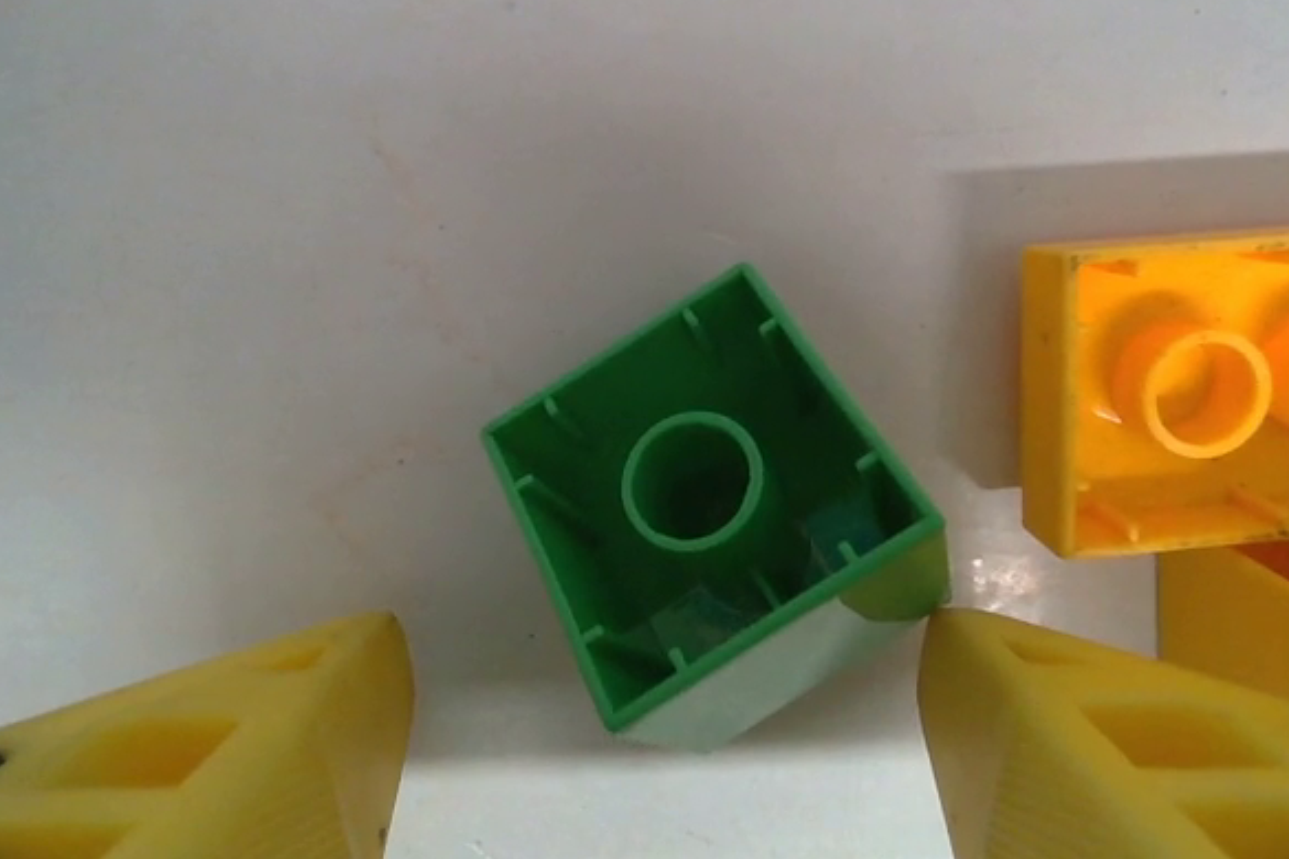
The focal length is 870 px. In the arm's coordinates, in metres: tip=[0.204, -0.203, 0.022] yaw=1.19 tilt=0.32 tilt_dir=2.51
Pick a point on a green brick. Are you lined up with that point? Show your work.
Green brick: at (732, 542)
Where the gripper would land: (663, 655)
Gap right in the image ≈ 0.006 m
Gap up in the image ≈ 0.017 m
Image right, in the arm's axes = (cos(yaw), sin(yaw)) = (cos(1.19), sin(1.19)) = (0.372, 0.928)
Image up, in the arm's axes = (-sin(yaw), cos(yaw)) = (-0.928, 0.372)
Move = gap right × image right + gap up × image up = 0.006 × (0.372, 0.928) + 0.017 × (-0.928, 0.372) = (-0.014, 0.012) m
Goal = tip + move = (0.204, -0.203) + (-0.014, 0.012) = (0.190, -0.191) m
Distance to move = √((-0.014)² + 0.012²) = 0.018 m
Lined up (within 0.02 m)? 0.018 < 0.02, so yes
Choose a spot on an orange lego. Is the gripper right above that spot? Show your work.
Orange lego: at (1184, 362)
Where the gripper would land: (663, 655)
Gap right in the image ≈ 0.054 m
Gap up in the image ≈ 0.031 m
Image right, in the arm's axes = (cos(yaw), sin(yaw)) = (cos(1.19), sin(1.19)) = (0.372, 0.928)
Image up, in the arm's axes = (-sin(yaw), cos(yaw)) = (-0.928, 0.372)
Move = gap right × image right + gap up × image up = 0.054 × (0.372, 0.928) + 0.031 × (-0.928, 0.372) = (-0.009, 0.062) m
Goal = tip + move = (0.204, -0.203) + (-0.009, 0.062) = (0.195, -0.141) m
Distance to move = √((-0.009)² + 0.062²) = 0.063 m
Lined up (within 0.02 m)? 0.063 ≥ 0.02, so no
